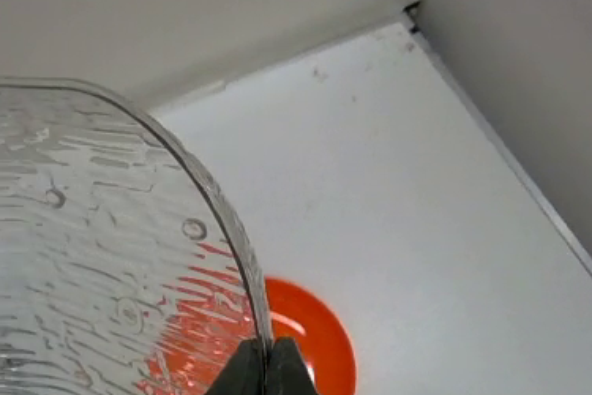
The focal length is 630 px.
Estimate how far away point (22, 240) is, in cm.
17.4
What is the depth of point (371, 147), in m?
0.57
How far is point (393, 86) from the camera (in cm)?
59.8
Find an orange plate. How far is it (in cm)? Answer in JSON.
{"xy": [300, 318], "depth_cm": 49.1}
